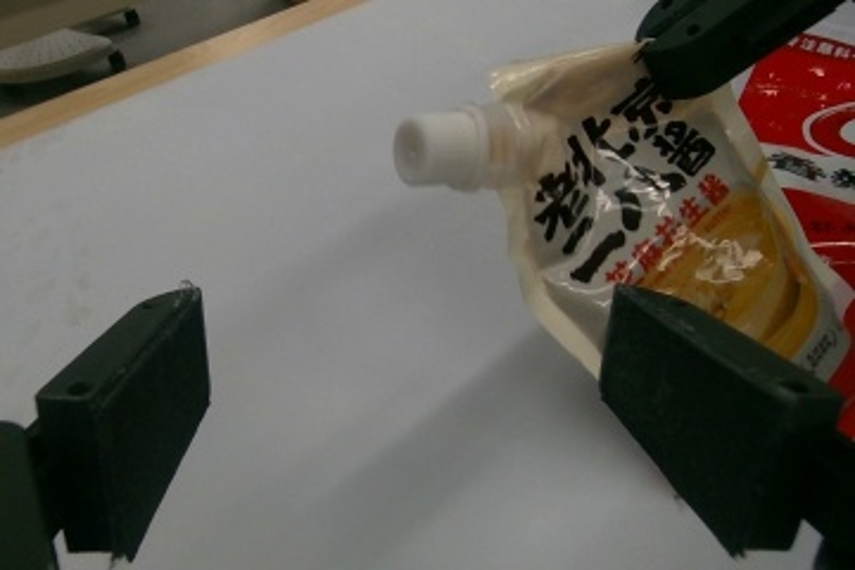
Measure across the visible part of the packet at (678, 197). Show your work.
Physical size ~ 8.9 cm
Endpoints: (545, 327), (750, 128)
Size in pixels = sqrt((750 - 545)**2 + (327 - 128)**2) = 286 px
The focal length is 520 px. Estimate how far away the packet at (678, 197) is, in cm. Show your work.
Distance from the camera = focal length * physical size / size in pixels = 520 * 8.9 / 286 = 16.2 cm
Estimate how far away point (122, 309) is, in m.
0.247
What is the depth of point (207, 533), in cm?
17.8
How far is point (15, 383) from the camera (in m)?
0.225
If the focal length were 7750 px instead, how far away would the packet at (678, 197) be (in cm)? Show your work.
Distance from the camera = focal length * physical size / size in pixels = 7750 * 8.9 / 286 = 241.2 cm
